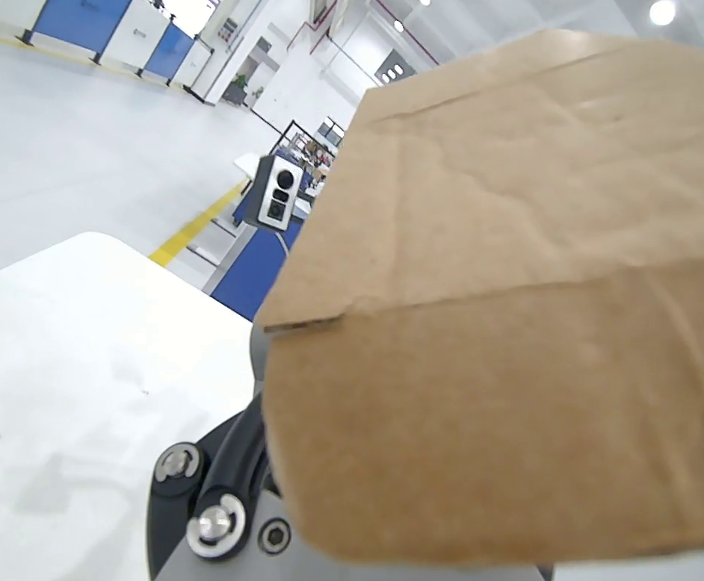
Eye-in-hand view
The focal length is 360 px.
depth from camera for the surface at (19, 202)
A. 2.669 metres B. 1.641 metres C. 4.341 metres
B
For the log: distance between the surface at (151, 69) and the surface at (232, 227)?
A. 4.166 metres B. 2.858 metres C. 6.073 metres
A
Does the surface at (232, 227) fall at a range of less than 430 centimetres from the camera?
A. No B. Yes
B
